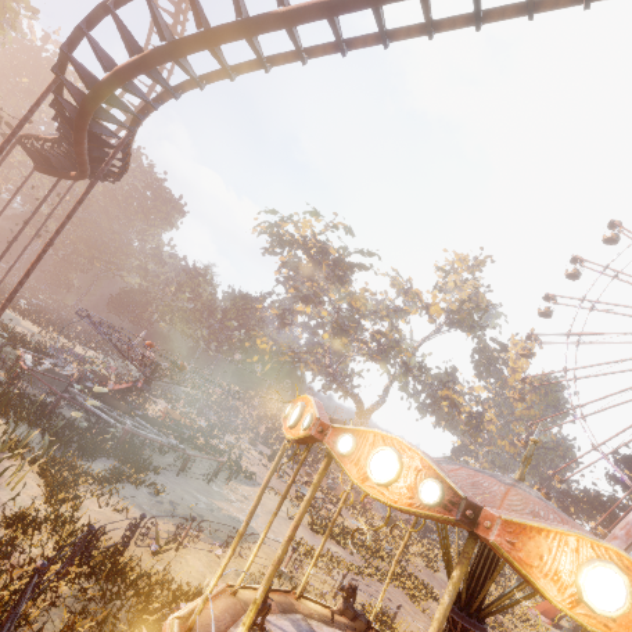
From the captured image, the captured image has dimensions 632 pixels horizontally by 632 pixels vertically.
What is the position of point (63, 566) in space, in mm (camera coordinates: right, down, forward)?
(-4707, 4661, 8416)

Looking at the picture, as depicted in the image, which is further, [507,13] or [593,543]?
[507,13]

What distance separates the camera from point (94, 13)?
32.7 ft

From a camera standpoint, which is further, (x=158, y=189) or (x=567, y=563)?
(x=158, y=189)

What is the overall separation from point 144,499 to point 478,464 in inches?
2737

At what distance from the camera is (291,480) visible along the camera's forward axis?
8888 mm

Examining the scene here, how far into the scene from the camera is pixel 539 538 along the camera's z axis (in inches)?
147

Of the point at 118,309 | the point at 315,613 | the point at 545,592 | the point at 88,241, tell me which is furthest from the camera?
the point at 88,241

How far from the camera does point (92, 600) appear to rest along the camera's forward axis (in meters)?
8.90

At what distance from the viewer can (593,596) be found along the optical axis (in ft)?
11.5

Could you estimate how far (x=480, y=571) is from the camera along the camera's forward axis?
6978 mm

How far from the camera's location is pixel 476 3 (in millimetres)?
8027

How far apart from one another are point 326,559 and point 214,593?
36.5 feet

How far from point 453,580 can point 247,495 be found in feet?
67.3

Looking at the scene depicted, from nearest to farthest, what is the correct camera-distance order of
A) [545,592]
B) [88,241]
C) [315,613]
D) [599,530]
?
[545,592], [315,613], [599,530], [88,241]

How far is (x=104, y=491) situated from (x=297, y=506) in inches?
538

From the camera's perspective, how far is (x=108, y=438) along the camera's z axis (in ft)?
59.8

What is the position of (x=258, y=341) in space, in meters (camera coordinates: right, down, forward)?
(-7.63, 3.40, 59.58)

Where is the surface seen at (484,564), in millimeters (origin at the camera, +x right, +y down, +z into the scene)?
(2666, 3923, 6987)

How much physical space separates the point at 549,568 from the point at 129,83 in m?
12.3

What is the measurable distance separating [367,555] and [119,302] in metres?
54.7

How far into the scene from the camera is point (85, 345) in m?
39.7

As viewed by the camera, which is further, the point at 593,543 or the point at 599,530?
the point at 599,530
